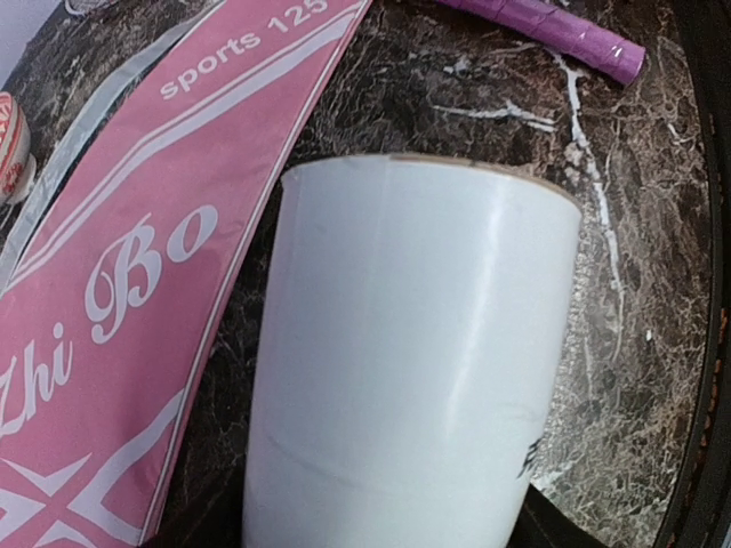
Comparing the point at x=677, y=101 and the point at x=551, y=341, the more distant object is the point at x=677, y=101.
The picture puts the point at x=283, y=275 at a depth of 2.5 inches.
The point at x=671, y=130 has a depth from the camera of 6.9 inches.
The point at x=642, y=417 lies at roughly 5.9 inches from the camera.
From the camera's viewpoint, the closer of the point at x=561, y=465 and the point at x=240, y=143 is the point at x=561, y=465.
